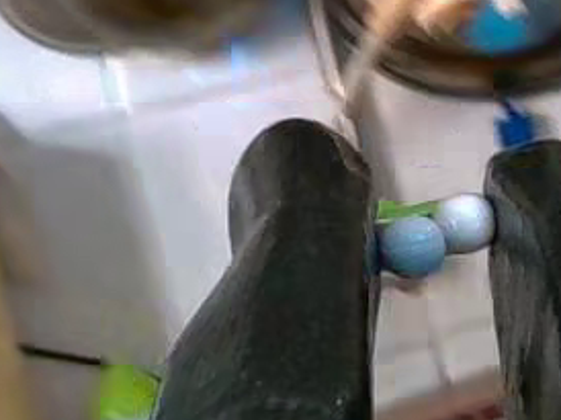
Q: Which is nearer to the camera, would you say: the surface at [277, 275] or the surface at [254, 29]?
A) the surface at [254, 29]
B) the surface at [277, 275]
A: B
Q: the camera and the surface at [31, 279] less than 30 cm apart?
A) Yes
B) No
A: B
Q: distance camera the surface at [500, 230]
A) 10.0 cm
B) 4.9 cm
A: A
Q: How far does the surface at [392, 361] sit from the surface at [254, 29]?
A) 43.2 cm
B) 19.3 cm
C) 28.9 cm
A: C
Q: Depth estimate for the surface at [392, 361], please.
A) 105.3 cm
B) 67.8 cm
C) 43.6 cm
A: B
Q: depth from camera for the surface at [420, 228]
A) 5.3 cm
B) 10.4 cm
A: B
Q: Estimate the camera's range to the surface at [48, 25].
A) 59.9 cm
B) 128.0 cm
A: A
